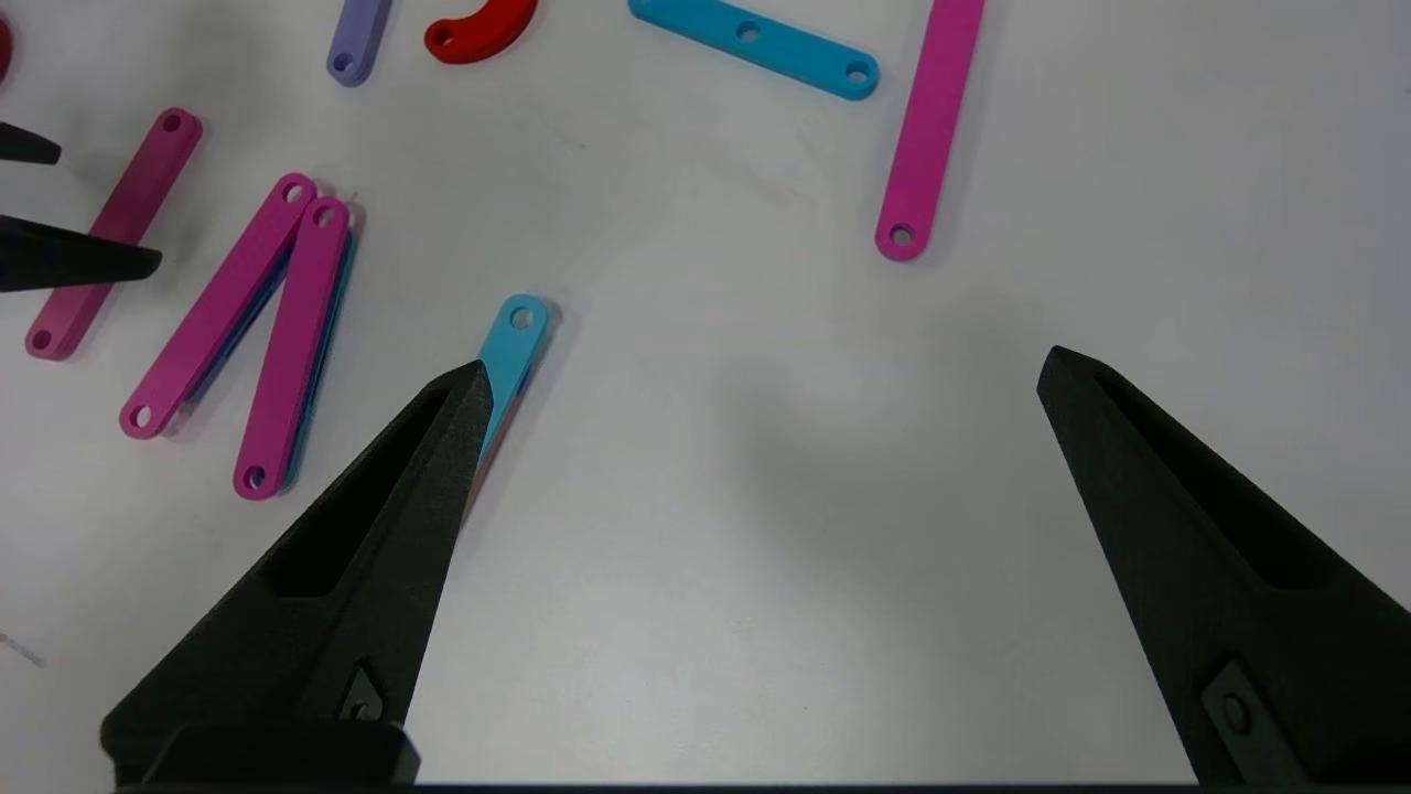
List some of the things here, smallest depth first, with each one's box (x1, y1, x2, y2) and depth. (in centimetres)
1. magenta plastic strip: [875, 0, 984, 261], 27.4 cm
2. blue plastic strip: [478, 294, 551, 463], 28.0 cm
3. magenta plastic strip: [234, 197, 349, 501], 29.0 cm
4. blue plastic strip: [628, 0, 880, 100], 29.3 cm
5. magenta plastic strip: [119, 173, 316, 439], 30.1 cm
6. magenta plastic strip: [25, 108, 203, 361], 31.4 cm

